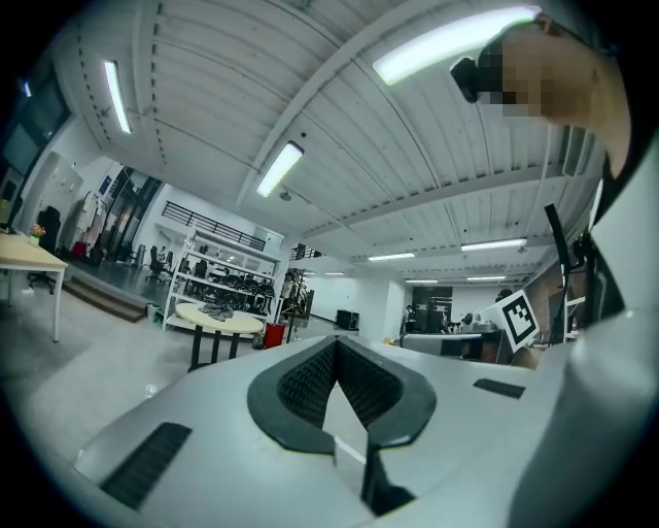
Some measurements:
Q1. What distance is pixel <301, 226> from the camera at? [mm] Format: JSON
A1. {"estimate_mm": 3897}

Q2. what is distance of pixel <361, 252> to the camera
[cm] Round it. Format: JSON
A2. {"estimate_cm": 472}

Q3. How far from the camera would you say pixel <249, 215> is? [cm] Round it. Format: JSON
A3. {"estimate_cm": 331}

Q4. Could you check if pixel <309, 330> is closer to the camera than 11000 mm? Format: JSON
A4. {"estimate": true}

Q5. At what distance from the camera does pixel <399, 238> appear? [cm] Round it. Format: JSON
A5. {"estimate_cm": 340}

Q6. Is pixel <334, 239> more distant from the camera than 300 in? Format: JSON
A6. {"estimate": false}

